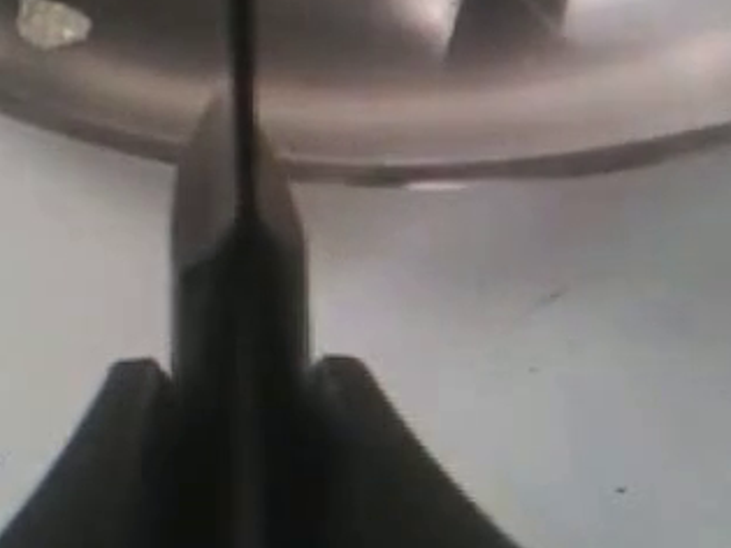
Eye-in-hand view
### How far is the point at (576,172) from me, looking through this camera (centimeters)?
15.2 centimeters.

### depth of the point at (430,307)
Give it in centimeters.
16.5 centimeters.

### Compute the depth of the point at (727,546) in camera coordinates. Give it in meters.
0.174 meters.

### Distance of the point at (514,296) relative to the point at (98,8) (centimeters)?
6.9 centimeters.

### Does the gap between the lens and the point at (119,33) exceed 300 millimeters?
No.

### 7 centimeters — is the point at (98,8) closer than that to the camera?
No.

